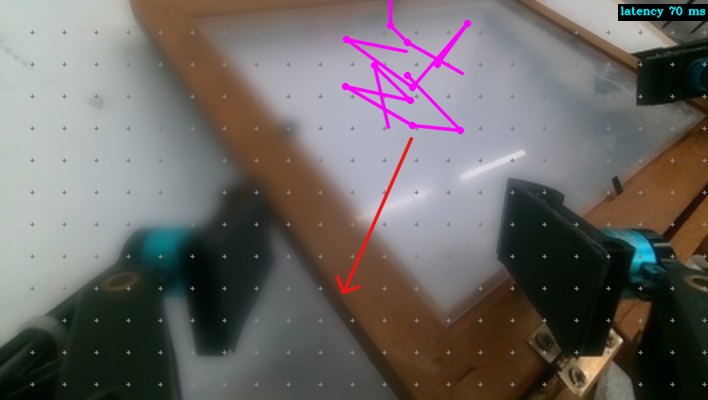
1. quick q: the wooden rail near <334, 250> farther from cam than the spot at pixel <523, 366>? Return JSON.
{"value": true}
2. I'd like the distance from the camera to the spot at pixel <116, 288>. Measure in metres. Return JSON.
{"value_m": 0.060}
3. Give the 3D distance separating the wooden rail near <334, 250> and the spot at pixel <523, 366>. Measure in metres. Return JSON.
{"value_m": 0.049}
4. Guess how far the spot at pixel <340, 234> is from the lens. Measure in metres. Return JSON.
{"value_m": 0.098}
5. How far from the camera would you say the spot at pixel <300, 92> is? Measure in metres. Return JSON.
{"value_m": 0.170}
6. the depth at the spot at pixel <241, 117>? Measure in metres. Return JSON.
{"value_m": 0.120}
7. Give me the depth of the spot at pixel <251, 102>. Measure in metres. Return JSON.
{"value_m": 0.125}
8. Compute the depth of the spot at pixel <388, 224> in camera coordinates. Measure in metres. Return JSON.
{"value_m": 0.134}
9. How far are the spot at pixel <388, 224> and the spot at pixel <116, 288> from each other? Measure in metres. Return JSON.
{"value_m": 0.091}
